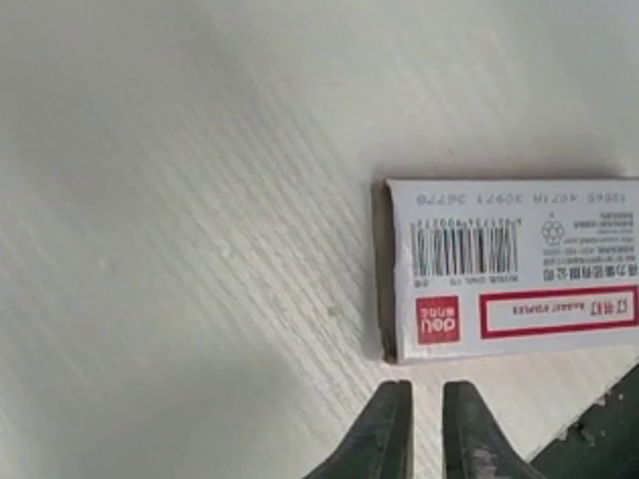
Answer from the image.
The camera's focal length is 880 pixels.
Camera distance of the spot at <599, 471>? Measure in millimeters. 229
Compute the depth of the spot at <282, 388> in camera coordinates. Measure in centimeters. 18.5
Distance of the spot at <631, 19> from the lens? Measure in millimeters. 217
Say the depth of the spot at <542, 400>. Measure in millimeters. 205
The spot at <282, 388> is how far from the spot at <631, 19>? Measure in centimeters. 12.7
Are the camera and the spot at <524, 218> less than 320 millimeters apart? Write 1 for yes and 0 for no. 1
